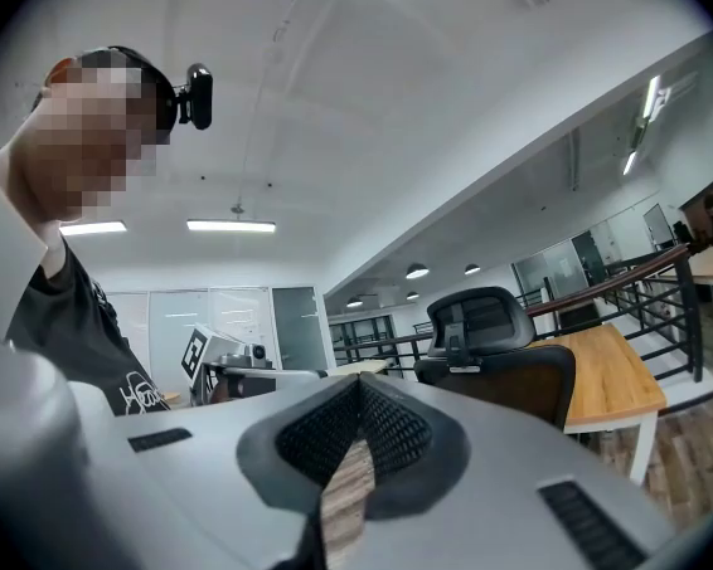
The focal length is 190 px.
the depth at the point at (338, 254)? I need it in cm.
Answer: Somewhere near 374.5cm.
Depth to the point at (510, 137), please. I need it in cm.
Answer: Depth: 111.1cm.
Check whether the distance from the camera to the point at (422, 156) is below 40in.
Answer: nope
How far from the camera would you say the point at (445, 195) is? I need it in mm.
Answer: 1744mm, roughly.
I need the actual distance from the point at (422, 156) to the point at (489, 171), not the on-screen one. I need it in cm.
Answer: ~93.1cm
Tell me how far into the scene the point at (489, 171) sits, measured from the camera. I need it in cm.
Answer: Estimated at 133.1cm.
